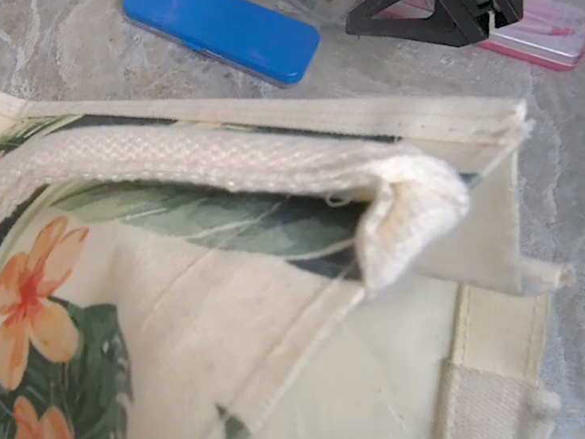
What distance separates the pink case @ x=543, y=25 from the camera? About 18.4 inches
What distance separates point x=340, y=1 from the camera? About 18.1 inches
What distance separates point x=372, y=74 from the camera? About 17.3 inches
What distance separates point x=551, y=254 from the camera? About 16.2 inches
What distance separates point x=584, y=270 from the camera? About 16.2 inches
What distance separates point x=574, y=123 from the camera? About 17.7 inches
